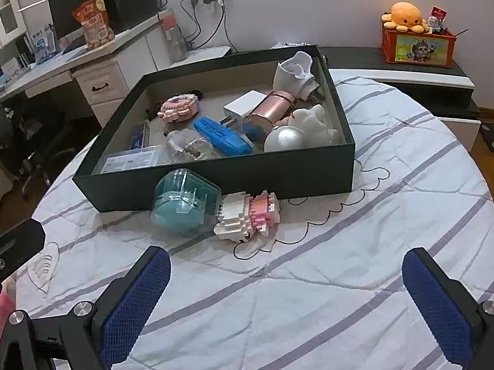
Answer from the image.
> Reading the image from its top edge downward, does the pink block model @ (265, 207) come before the rose-gold can @ (275, 106)?
A. no B. yes
A
> If you convert top-origin pixel y to y-up coordinates using y' = height - y, which has the larger y', the pink block model @ (265, 207) or the rose-gold can @ (275, 106)?
A. the rose-gold can B. the pink block model
A
